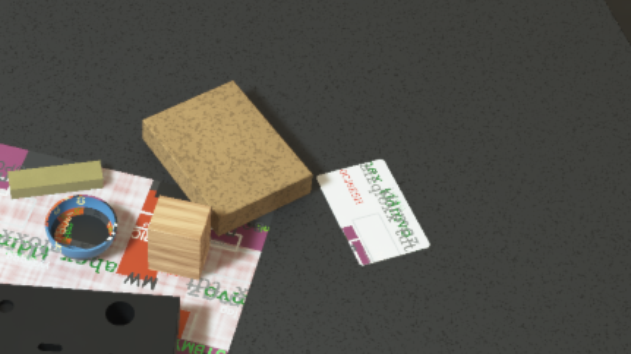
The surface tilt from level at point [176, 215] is 0 deg.
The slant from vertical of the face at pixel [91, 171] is 89 deg.
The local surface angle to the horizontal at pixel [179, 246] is 90 deg.
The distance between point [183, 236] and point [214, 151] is 4 inches.
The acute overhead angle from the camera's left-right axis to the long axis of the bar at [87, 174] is 13 deg.
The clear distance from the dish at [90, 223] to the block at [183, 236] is 1 inch.
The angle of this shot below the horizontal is 50 deg.
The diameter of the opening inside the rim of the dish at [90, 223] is 2 inches.
